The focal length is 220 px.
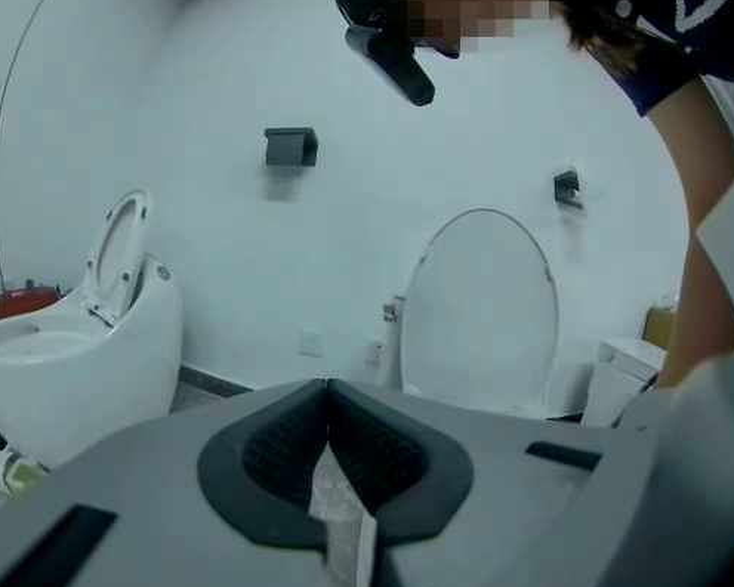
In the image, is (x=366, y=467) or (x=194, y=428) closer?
(x=194, y=428)

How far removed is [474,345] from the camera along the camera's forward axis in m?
0.469

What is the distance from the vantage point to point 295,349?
0.835 metres

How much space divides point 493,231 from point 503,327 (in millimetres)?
215

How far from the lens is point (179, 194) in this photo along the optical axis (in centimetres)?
74.6

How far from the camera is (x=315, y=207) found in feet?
2.529

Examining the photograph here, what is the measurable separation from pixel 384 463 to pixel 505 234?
0.551m

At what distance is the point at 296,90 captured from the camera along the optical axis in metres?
0.700

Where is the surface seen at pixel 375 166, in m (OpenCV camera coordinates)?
(0.042, -0.470, 0.757)

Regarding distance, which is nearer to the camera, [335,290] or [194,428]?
[194,428]

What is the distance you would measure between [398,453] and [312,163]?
0.900 meters

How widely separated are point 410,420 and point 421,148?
919 millimetres

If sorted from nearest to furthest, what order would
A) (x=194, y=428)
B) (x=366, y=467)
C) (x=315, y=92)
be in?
(x=194, y=428)
(x=366, y=467)
(x=315, y=92)

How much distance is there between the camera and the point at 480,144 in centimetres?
75.4

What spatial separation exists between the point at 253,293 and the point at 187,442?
0.855m

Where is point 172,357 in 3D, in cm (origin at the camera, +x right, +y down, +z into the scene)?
(-61.4, 22.4, 54.8)

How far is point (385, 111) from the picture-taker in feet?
2.387

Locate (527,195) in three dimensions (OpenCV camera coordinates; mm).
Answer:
(667, -375, 785)

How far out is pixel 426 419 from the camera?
3.03 inches

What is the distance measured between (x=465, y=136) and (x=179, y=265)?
1346mm

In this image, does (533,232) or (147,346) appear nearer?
(147,346)

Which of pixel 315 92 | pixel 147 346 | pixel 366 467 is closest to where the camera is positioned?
pixel 366 467

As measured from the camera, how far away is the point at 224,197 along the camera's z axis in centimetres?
75.7
